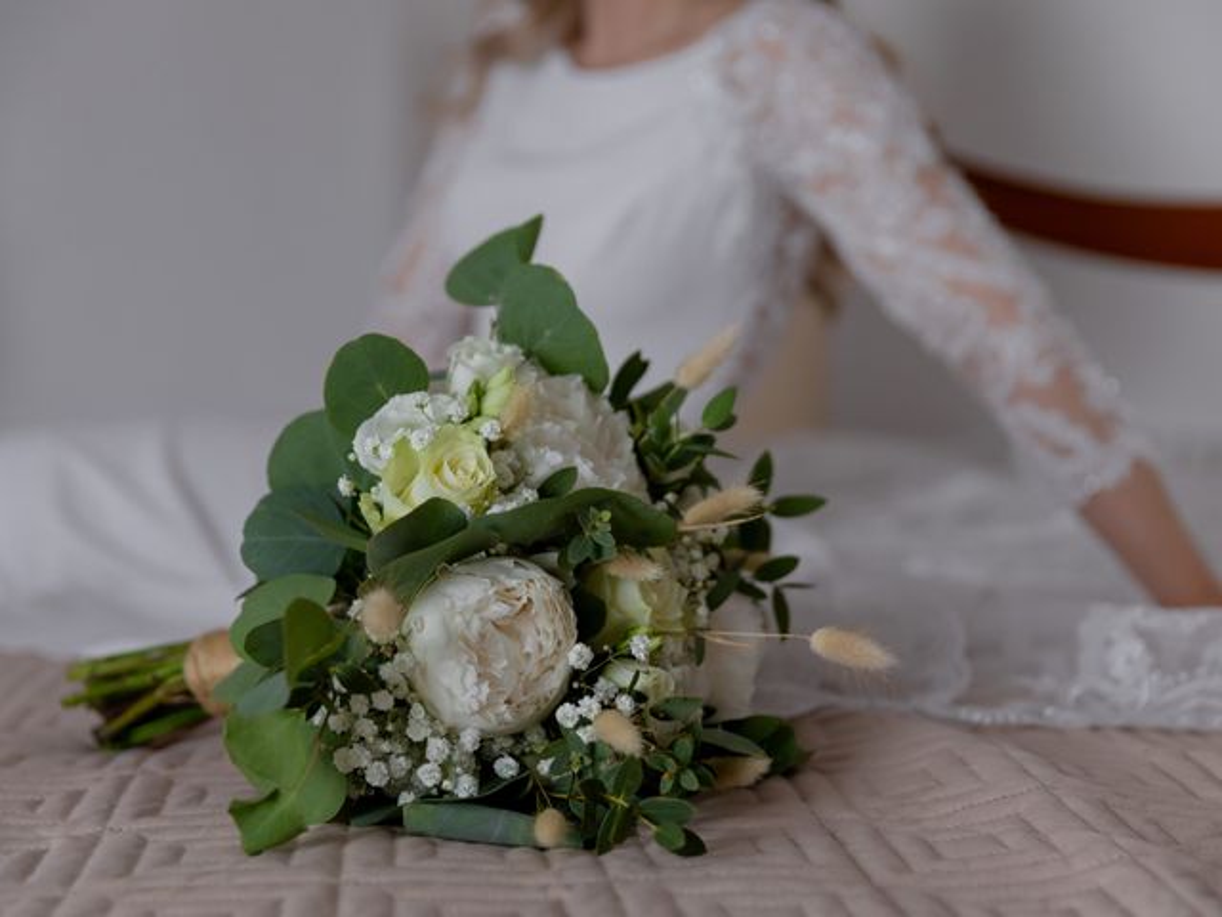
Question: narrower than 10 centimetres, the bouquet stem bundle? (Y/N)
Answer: Y.

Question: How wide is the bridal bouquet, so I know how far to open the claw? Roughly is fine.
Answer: 25 centimetres.

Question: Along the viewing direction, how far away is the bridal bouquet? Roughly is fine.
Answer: 105 centimetres.

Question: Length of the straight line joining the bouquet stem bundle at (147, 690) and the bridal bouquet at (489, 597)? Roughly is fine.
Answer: 31 centimetres.

